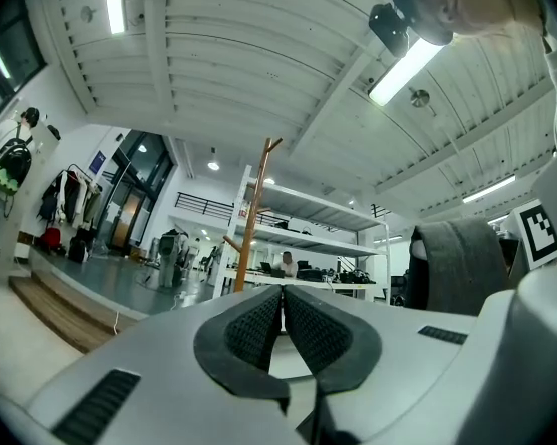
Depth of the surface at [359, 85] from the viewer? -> 1.13 metres.
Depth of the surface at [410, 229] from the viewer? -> 4.72 metres.
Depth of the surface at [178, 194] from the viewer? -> 6.51 metres.
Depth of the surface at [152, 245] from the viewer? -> 5.29 metres.
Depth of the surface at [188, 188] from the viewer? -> 6.64 metres.
